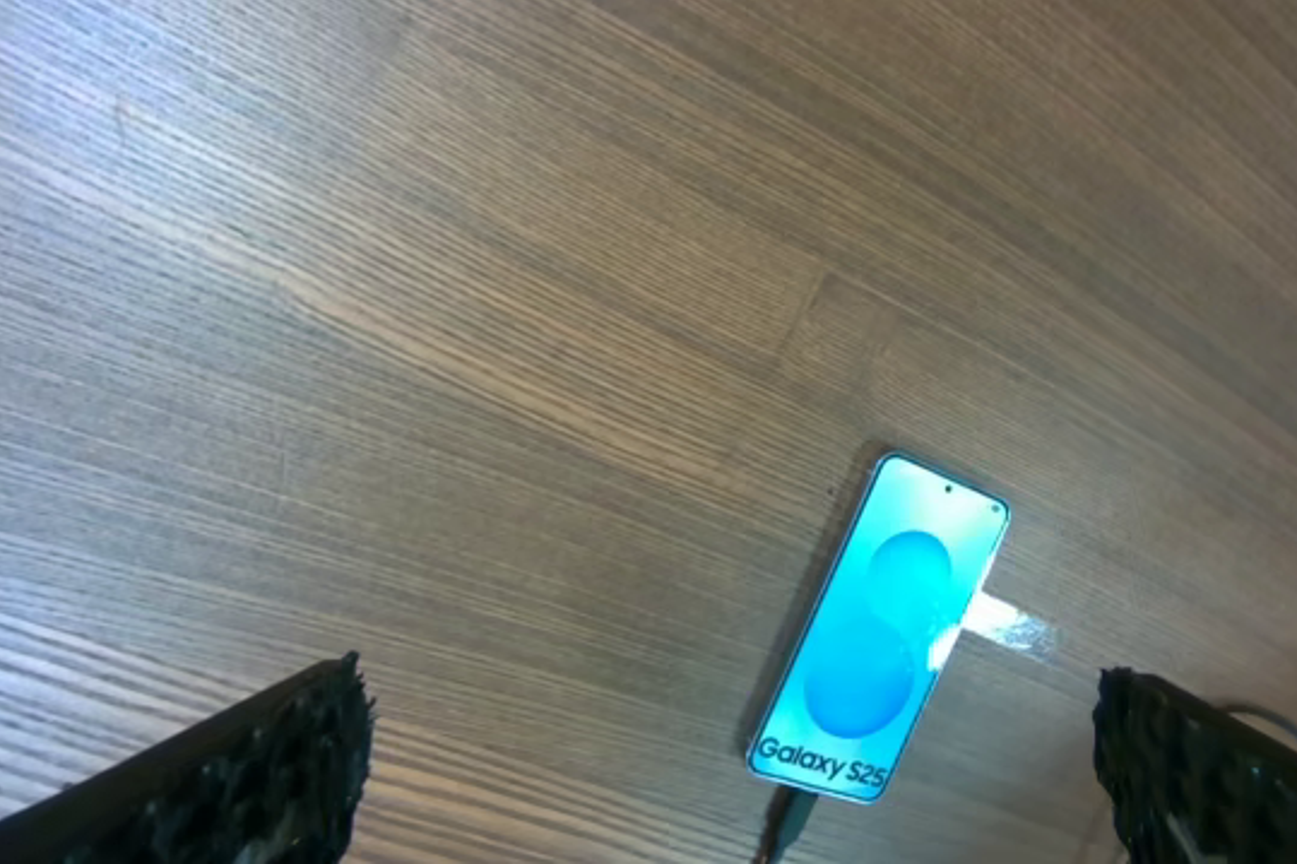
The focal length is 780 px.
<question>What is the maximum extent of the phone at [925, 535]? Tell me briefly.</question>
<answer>around 5.7 inches</answer>
